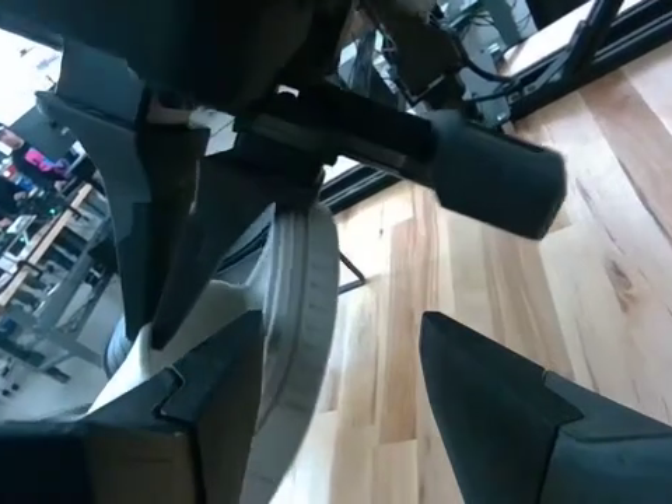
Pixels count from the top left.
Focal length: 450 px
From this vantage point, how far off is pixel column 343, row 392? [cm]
48.3 cm

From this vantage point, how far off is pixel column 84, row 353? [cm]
327.1 cm

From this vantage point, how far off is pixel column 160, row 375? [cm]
7.1 cm

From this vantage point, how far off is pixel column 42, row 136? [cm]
370.3 cm

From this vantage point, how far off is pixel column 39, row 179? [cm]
359.8 cm

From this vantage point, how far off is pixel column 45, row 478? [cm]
3.4 cm

